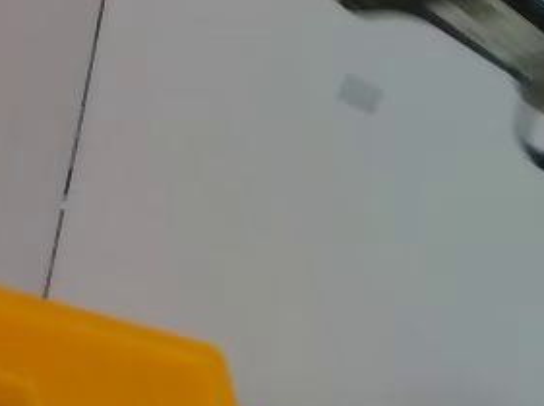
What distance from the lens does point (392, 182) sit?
0.848 meters

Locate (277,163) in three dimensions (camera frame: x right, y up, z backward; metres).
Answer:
(0.004, 0.029, -0.862)

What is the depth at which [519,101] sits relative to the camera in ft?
2.714

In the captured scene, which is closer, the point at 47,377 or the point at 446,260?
the point at 47,377

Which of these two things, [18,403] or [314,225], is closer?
[18,403]

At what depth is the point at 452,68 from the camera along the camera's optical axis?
2.745 feet

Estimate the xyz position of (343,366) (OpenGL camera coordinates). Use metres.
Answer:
(0.052, -0.120, -0.858)

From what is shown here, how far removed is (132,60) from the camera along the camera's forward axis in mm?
876

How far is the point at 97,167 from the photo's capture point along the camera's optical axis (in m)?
0.884

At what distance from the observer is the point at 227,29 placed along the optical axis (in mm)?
864

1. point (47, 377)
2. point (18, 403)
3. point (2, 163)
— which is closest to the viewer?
point (18, 403)

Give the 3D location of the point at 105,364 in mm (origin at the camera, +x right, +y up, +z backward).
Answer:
(-75, -74, -546)

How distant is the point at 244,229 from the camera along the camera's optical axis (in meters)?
0.868

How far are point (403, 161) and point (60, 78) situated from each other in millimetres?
247

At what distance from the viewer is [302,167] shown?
2.817ft

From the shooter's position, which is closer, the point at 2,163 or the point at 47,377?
the point at 47,377

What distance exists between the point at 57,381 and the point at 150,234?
0.330 meters

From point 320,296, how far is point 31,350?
0.331 meters

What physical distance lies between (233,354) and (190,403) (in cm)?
34.4

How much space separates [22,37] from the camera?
0.781 metres

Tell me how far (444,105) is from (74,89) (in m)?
0.265

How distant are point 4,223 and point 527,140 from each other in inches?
14.34

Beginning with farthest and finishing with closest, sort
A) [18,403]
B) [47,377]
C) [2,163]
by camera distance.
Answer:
[2,163] > [47,377] > [18,403]
